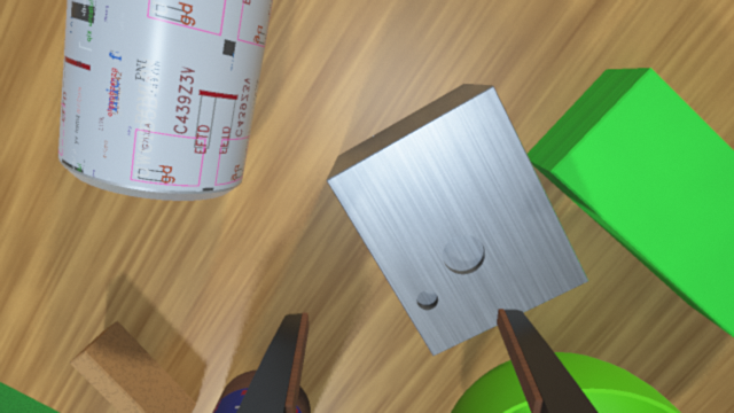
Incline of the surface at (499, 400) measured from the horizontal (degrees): 88
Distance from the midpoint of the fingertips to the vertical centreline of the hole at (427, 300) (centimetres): 1.3
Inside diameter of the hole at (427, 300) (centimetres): 0.8
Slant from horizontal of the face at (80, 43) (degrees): 29
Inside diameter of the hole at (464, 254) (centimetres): 1.6
